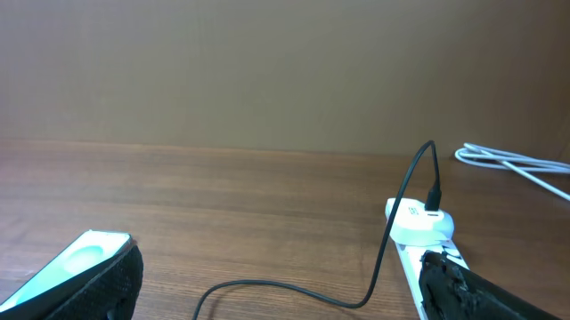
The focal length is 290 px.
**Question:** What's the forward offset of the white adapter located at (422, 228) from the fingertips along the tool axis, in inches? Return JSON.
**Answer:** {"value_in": 7.5}

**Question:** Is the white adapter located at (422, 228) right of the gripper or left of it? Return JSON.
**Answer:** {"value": "right"}

